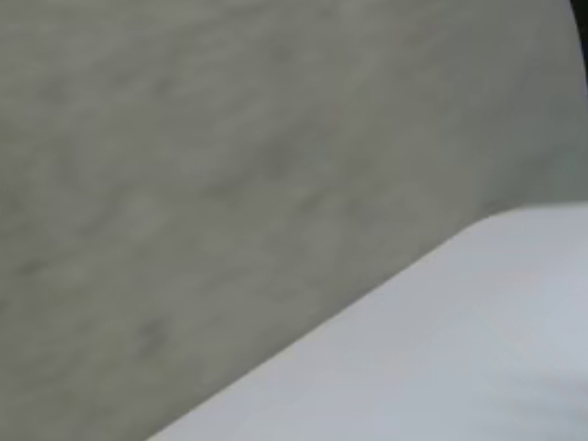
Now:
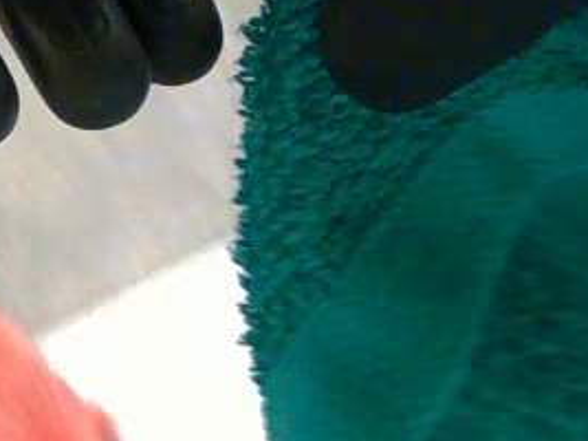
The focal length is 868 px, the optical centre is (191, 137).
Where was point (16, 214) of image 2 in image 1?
out of view
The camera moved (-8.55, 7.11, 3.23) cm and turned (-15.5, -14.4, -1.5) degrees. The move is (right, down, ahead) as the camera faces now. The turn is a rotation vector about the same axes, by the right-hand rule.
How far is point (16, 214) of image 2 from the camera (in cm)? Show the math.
Match in image 1: out of view, so can't triangulate
Depth by eye ≈ 59.3 cm
